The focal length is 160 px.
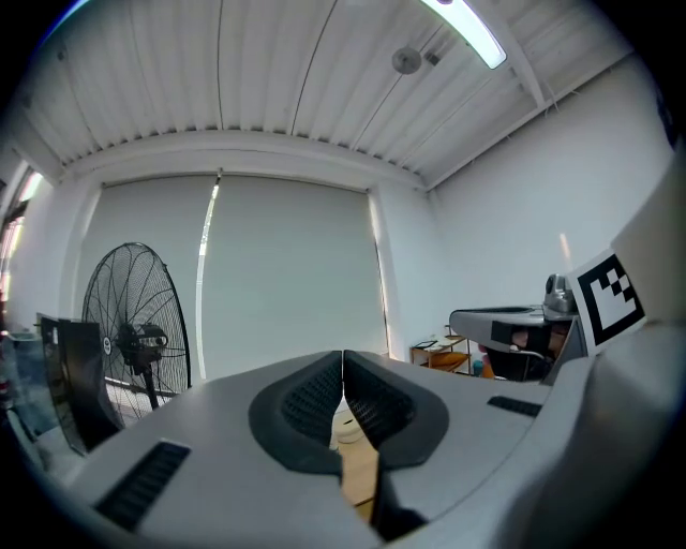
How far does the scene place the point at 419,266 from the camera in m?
1.986

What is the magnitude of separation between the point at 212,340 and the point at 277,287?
755 mm

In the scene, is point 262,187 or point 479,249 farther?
point 479,249

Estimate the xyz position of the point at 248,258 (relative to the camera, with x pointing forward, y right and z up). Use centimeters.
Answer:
(142.0, -88.7, 11.0)

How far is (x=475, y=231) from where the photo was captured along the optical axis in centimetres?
191.1

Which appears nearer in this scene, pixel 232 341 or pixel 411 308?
pixel 232 341

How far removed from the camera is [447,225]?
2301mm

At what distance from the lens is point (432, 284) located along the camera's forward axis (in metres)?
2.016

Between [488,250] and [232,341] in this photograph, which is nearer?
[232,341]

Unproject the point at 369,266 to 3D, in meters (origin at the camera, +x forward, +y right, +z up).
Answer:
(1.950, 0.332, 0.049)

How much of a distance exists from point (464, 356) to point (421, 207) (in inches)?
86.31

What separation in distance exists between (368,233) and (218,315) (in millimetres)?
1887

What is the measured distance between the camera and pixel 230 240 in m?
1.383

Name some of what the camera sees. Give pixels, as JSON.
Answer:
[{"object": "table", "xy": [358, 471]}]

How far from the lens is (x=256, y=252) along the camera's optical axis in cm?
146.4

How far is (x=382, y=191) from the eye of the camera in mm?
2055

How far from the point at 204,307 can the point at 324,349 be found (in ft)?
3.882

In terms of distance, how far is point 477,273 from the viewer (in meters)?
1.892
